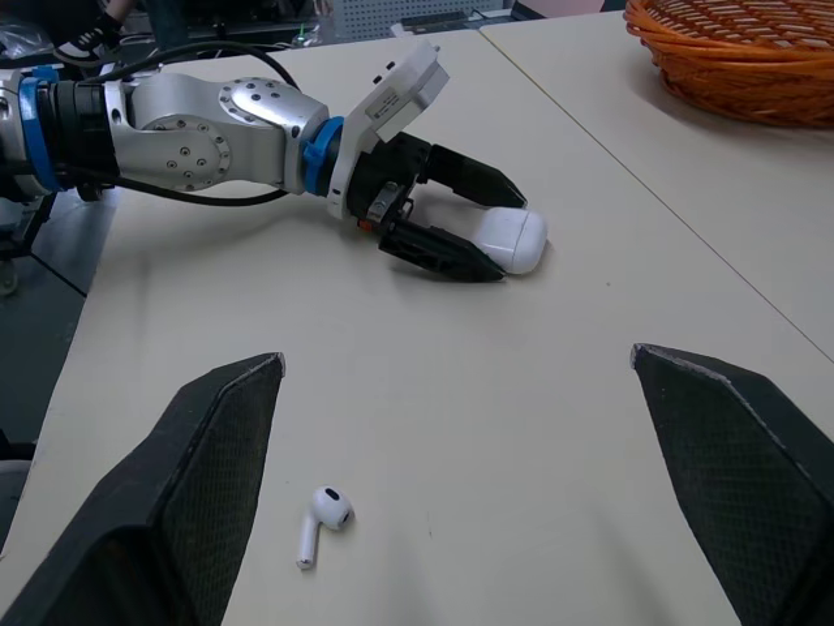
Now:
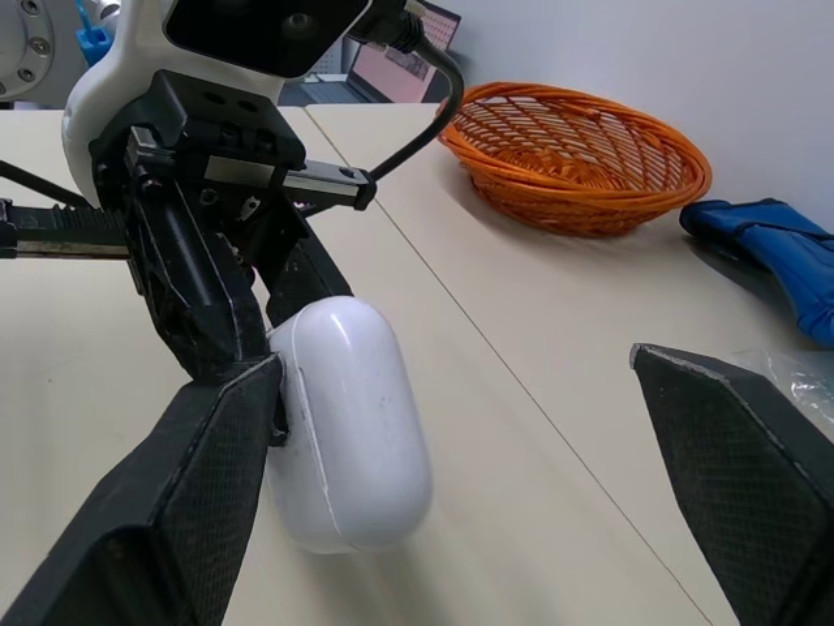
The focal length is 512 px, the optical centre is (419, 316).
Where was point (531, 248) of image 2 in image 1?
[740, 143]
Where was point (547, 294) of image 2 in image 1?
[764, 187]
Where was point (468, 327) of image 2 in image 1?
[670, 220]
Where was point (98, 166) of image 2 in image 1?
moved
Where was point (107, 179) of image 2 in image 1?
moved
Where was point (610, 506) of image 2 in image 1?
out of view
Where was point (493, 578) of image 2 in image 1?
hidden
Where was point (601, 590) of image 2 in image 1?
out of view
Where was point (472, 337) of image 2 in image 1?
[675, 228]
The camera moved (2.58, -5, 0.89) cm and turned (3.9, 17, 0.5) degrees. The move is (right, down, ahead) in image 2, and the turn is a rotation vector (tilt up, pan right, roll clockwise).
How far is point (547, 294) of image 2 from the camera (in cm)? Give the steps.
Match in image 1: (764, 187)
Lens distortion: small
With the camera's turn undone = (764, 187) rotated by (-3.9, -17, -0.5) degrees = (572, 236)
Parallax in y = 236 − 294 = -58 px
Pixels from centre = 236 − 316 = -80 px
Depth = (focal length × move down − pixels from centre × move ahead) / parallax = (512 × (-5) − (-80) × 0.89) / (-58) = (-2560 − (-71.2)) / (-58) = -2488.8 / (-58) = 42.9 cm
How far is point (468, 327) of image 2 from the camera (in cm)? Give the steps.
Match in image 1: (670, 220)
Lens distortion: small
With the camera's turn undone = (670, 220) rotated by (-3.9, -17, -0.5) degrees = (499, 262)
Parallax in y = 262 − 327 = -65 px
Pixels from centre = 262 − 316 = -54 px
Depth = (focal length × move down − pixels from centre × move ahead) / parallax = (512 × (-5) − (-54) × 0.89) / (-65) = (-2560 − (-48.06)) / (-65) = -2511.94 / (-65) = 38.6 cm
